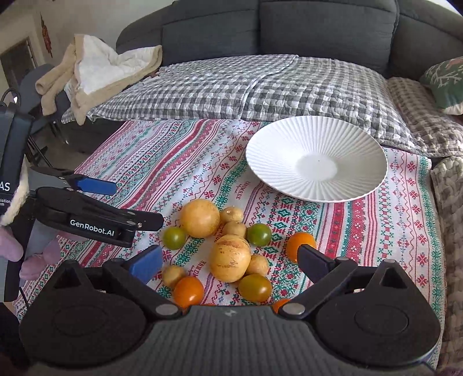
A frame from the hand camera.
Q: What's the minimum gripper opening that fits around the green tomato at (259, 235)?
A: Around 2.8 centimetres.
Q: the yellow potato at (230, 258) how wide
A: Around 3.8 centimetres.
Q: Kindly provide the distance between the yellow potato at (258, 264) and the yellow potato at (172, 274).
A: Around 9.2 centimetres.
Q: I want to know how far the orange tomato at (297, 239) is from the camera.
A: Around 21.3 centimetres.
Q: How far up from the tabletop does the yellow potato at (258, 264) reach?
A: Around 1.7 centimetres.
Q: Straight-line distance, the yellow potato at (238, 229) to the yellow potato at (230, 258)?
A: Around 5.4 centimetres.
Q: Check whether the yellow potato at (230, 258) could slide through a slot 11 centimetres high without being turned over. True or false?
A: True.
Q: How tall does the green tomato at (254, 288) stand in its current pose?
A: Around 2.1 centimetres.
